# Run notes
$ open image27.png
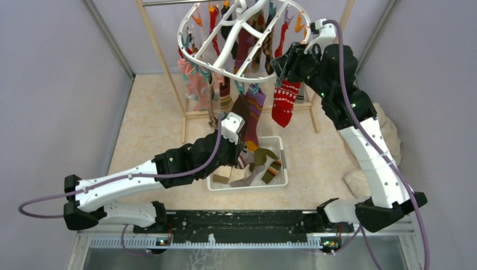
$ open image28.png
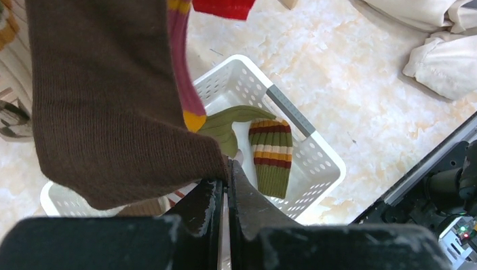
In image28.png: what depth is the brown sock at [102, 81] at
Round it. approximately 12 centimeters
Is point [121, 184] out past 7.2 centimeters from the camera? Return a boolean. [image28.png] true
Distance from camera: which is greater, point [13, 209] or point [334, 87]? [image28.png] point [334, 87]
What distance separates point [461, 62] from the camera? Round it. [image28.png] approximately 47 centimeters
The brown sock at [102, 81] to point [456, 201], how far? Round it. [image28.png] approximately 45 centimeters
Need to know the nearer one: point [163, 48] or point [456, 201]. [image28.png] point [163, 48]
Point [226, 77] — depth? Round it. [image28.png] approximately 41 centimeters
